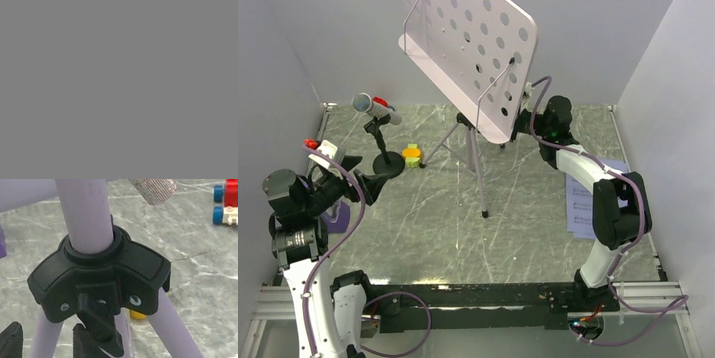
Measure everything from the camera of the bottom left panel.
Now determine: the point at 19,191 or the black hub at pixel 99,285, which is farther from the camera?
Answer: the point at 19,191
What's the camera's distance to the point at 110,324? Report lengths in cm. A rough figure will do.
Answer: 14 cm
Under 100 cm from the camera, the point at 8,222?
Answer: yes
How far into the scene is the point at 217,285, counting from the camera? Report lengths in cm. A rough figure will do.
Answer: 52 cm
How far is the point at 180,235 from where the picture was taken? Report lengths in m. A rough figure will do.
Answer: 0.61 m
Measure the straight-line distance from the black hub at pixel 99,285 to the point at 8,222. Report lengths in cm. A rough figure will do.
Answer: 60 cm
